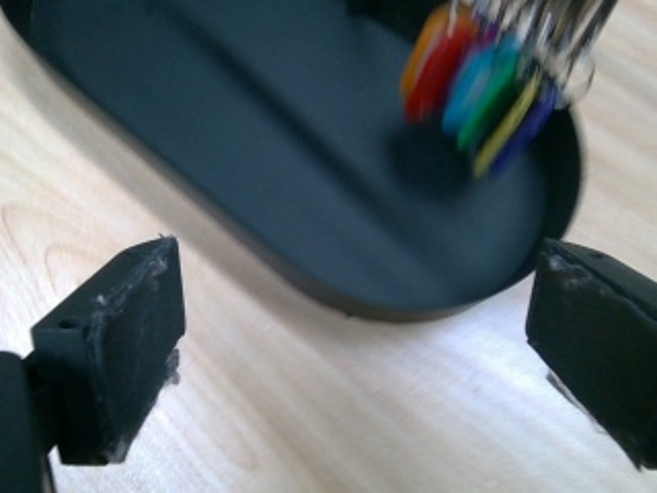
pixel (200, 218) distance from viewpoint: 19.9 centimeters
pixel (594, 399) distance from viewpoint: 7.9 centimeters
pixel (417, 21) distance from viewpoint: 24.0 centimeters
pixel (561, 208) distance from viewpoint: 20.5 centimeters
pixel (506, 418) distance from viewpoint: 18.0 centimeters
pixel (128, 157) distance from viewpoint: 20.6 centimeters
